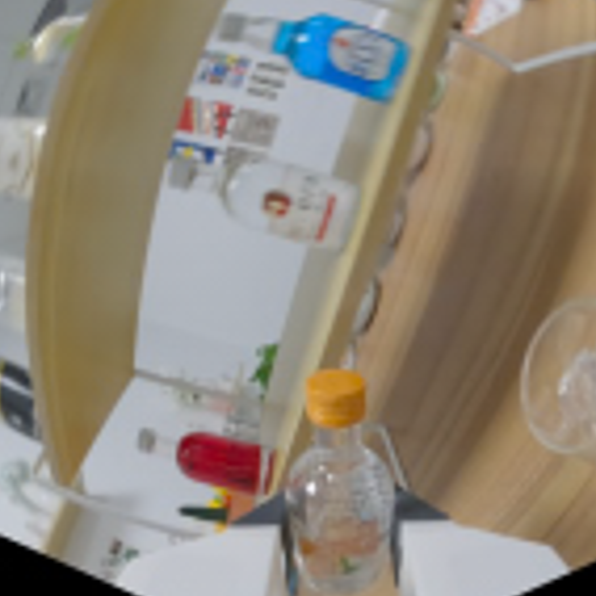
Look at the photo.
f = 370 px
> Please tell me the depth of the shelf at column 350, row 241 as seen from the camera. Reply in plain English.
178 mm.
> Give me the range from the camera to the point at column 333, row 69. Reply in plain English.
155 mm.
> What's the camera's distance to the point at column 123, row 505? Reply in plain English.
I'd say 933 mm.
